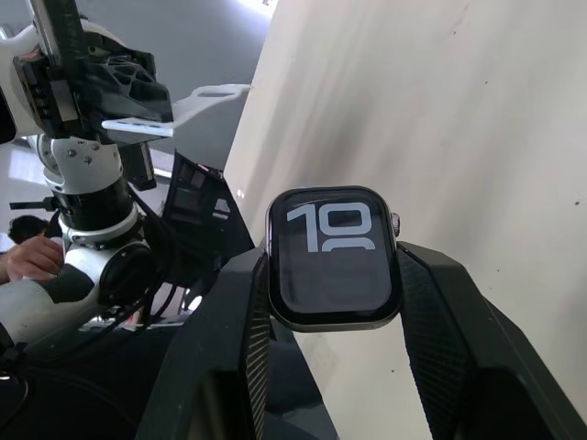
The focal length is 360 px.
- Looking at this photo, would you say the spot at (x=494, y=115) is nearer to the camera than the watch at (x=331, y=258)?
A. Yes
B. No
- B
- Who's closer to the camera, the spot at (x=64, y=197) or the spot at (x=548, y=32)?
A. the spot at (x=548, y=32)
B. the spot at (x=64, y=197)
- A
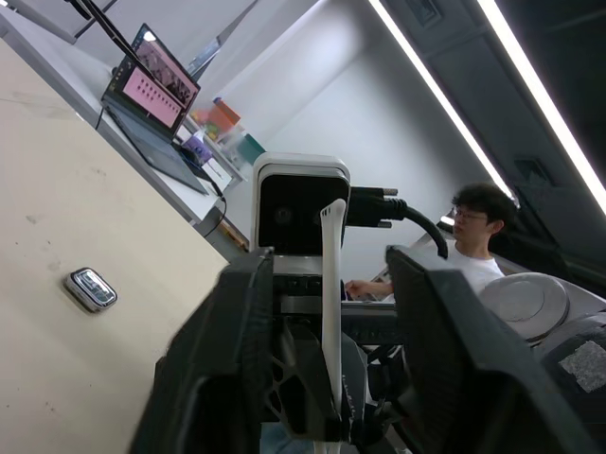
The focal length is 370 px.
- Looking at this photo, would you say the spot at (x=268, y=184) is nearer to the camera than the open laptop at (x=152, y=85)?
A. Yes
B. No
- A
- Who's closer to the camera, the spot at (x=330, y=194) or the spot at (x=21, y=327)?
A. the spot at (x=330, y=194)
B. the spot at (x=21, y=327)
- A
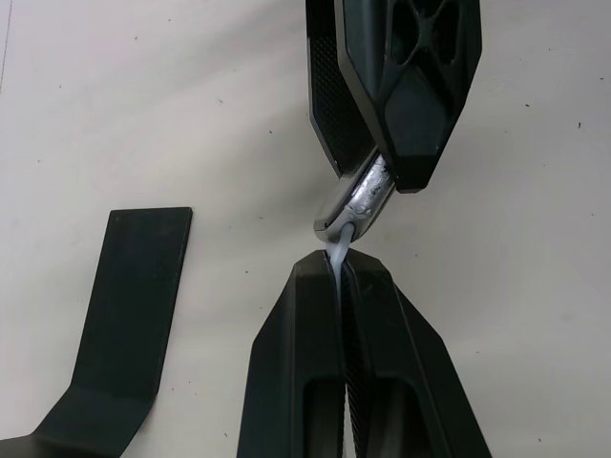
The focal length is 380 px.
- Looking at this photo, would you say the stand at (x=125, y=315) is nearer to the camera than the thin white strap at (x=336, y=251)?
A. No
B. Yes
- A
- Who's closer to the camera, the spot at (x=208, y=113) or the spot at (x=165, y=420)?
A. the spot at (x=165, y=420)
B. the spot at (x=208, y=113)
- A
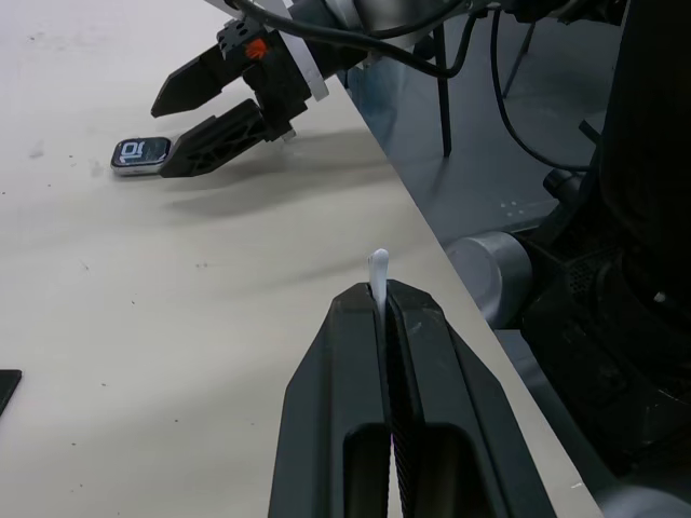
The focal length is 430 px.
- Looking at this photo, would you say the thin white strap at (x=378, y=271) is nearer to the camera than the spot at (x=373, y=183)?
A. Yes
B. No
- A
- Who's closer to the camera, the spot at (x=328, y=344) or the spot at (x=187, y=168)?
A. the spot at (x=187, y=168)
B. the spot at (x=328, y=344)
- B
